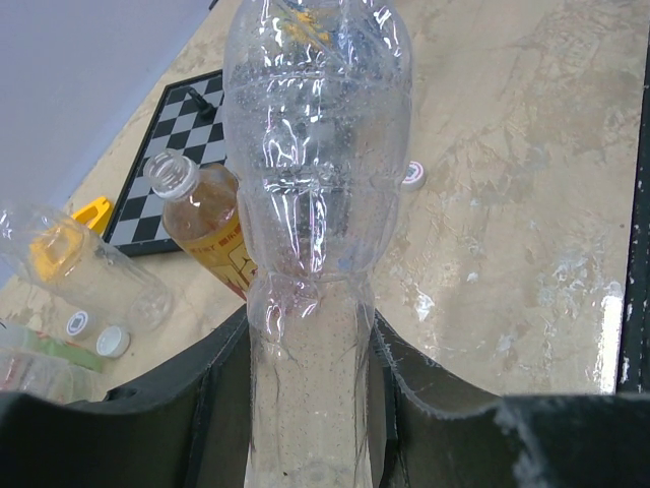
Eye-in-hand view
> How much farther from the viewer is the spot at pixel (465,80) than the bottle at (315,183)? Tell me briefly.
About 35.6 centimeters.
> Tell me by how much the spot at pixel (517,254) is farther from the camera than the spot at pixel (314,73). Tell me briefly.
My estimate is 23.6 centimeters.
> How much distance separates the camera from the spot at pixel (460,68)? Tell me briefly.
It's about 46.5 centimeters away.
